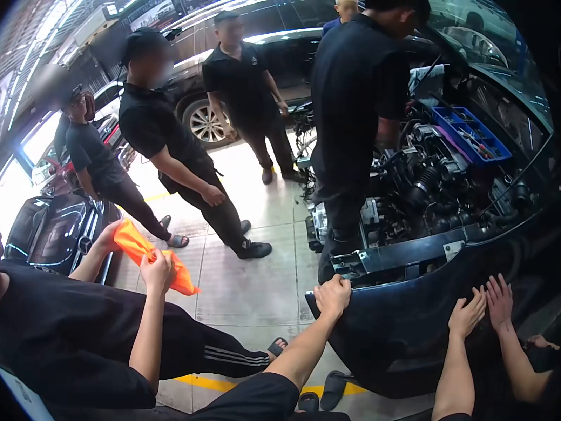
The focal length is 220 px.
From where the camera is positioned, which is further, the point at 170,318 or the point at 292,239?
the point at 292,239

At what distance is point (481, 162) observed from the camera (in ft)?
2.154

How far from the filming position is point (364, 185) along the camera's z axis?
0.782 meters

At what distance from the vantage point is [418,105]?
104.9 cm

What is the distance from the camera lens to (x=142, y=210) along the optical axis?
1.469 metres

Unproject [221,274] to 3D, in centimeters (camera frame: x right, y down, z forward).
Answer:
(-46.1, 50.4, 159.5)

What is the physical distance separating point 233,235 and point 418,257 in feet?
3.866

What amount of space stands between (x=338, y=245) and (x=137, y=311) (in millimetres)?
851

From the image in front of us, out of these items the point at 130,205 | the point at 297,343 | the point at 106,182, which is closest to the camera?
the point at 297,343

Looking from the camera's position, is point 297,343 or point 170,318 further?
point 170,318

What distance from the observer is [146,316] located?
0.377 m

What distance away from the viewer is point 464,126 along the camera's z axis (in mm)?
779

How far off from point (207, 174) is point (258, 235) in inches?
31.94

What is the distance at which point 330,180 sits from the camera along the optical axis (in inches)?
29.41

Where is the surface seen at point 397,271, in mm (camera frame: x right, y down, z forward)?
(361, 190, 574)

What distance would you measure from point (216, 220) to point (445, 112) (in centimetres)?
156.9

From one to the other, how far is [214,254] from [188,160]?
3.450ft

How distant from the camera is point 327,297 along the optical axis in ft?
1.762

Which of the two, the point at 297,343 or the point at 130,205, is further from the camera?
the point at 130,205

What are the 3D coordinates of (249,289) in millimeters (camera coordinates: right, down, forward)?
(-222, 570, 1473)

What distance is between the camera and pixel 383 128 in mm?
556

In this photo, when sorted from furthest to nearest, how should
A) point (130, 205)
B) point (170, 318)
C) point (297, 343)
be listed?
point (130, 205)
point (170, 318)
point (297, 343)

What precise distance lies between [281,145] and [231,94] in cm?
59.5
